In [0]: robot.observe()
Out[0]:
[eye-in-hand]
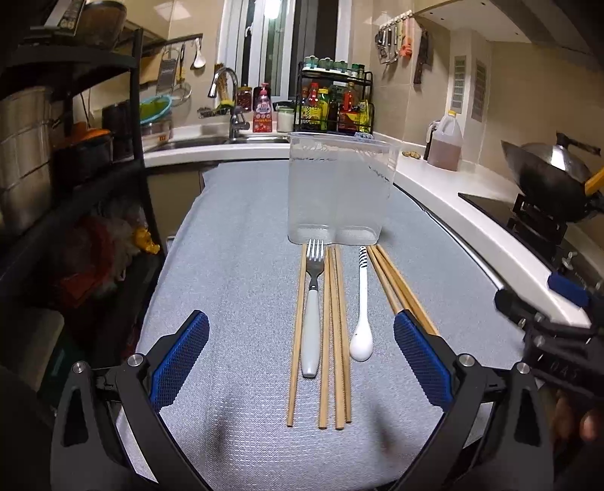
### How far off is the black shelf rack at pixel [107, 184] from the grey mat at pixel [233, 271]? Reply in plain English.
The actual distance between the grey mat at pixel [233, 271] and the black shelf rack at pixel [107, 184] is close to 56.0 centimetres.

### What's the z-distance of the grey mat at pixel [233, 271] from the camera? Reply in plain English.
The distance from the camera to the grey mat at pixel [233, 271] is 27.8 centimetres.

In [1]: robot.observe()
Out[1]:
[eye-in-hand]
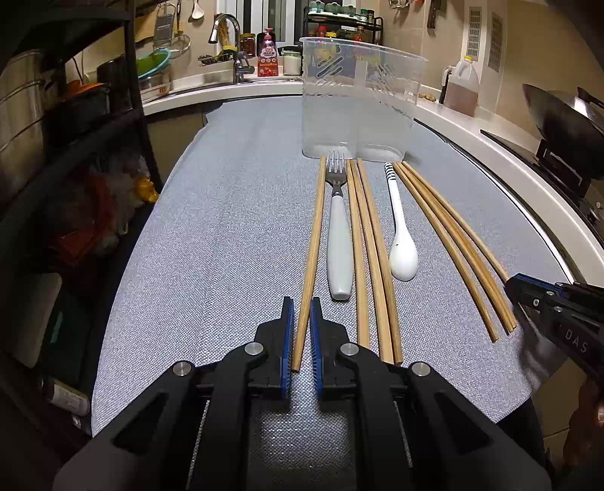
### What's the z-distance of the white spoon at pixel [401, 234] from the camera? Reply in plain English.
Relative to the camera, the white spoon at pixel [401, 234] sits at a depth of 16.4 centimetres.

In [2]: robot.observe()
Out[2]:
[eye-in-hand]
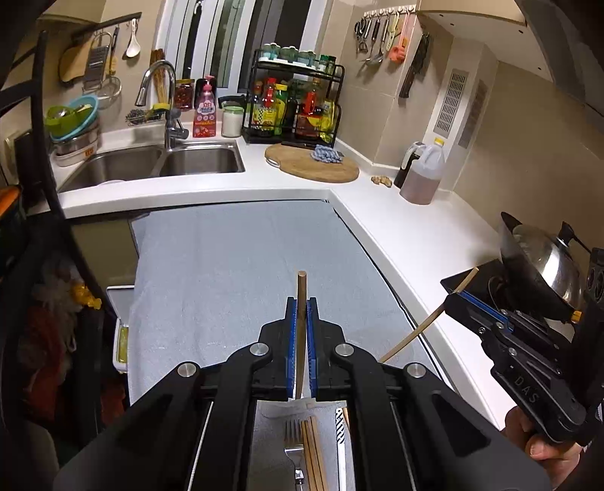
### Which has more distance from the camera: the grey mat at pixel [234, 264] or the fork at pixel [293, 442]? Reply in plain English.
Of the fork at pixel [293, 442] and the grey mat at pixel [234, 264], the one farther from the camera is the grey mat.

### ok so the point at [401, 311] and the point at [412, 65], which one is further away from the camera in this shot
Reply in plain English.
In this photo, of the point at [401, 311] and the point at [412, 65], the more distant one is the point at [412, 65].

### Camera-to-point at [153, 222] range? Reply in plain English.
The point at [153, 222] sits 48.2 centimetres from the camera.

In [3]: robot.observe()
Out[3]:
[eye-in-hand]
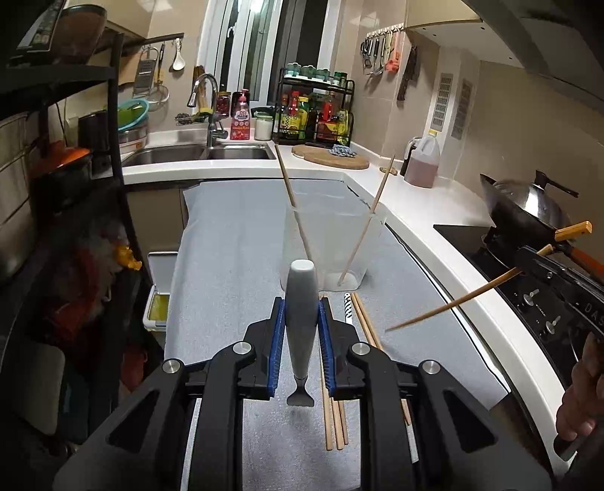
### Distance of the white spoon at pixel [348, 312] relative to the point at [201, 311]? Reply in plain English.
As the crow flies, the point at [201, 311] to the white spoon at pixel [348, 312] is 22.8 centimetres.

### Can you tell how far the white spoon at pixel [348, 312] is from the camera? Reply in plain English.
In camera coordinates, the white spoon at pixel [348, 312] has a depth of 34.9 centimetres.

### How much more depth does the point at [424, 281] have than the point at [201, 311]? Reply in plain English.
Taking the point at [201, 311] as the reference, the point at [424, 281] is farther away by 12.4 centimetres.

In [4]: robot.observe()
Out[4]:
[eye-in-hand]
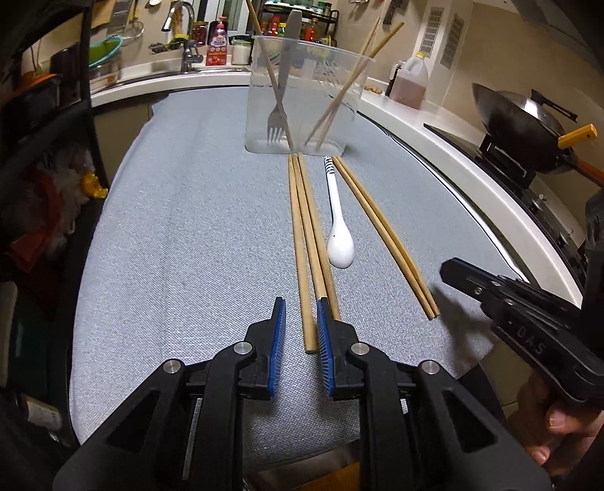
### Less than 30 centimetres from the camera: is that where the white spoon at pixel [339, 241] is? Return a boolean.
true

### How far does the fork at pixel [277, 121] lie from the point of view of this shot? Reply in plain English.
The estimated depth of the fork at pixel [277, 121] from the camera is 26.0 centimetres.

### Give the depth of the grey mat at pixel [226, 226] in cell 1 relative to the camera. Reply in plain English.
In camera coordinates, the grey mat at pixel [226, 226] in cell 1 has a depth of 18.0 centimetres.

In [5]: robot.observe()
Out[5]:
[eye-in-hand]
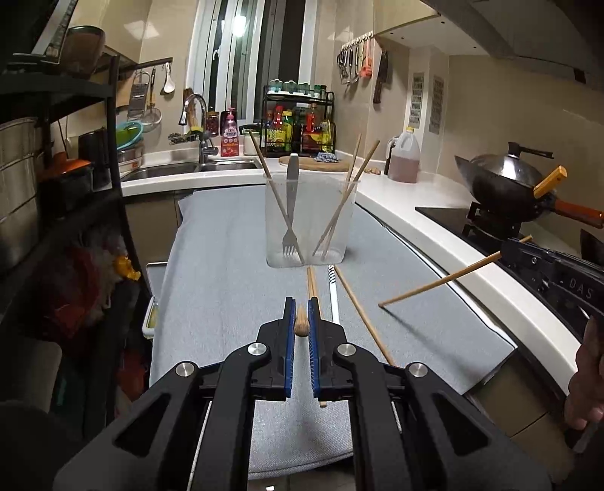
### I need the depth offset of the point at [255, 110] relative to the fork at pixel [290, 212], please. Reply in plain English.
The difference in camera distance, the point at [255, 110] minus the fork at pixel [290, 212], is 88.6 centimetres.

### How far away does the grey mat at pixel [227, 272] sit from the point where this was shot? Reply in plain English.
Measured from the camera, the grey mat at pixel [227, 272] is 37.4 centimetres away.

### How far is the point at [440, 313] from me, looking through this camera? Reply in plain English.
From the lens, the point at [440, 313] is about 31.1 centimetres away.

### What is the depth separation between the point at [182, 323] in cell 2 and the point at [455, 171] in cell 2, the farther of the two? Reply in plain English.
Along the optical axis, the point at [455, 171] in cell 2 is offset behind the point at [182, 323] in cell 2 by 43.6 centimetres.

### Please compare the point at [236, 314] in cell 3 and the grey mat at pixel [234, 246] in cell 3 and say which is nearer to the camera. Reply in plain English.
Between the point at [236, 314] in cell 3 and the grey mat at pixel [234, 246] in cell 3, the one that comes first in depth is the point at [236, 314] in cell 3.

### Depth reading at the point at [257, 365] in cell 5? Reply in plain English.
The distance from the camera to the point at [257, 365] in cell 5 is 7.0 centimetres.

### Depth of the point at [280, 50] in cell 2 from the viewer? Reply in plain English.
Along the camera's viewing axis, the point at [280, 50] in cell 2 is 68.6 centimetres out.

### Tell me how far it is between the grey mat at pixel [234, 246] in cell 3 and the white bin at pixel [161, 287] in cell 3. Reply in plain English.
A string stretched from the grey mat at pixel [234, 246] in cell 3 to the white bin at pixel [161, 287] in cell 3 would measure 66.6 centimetres.

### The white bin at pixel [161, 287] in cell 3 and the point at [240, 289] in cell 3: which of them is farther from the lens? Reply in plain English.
Between the white bin at pixel [161, 287] in cell 3 and the point at [240, 289] in cell 3, the object deeper in the scene is the white bin at pixel [161, 287] in cell 3.

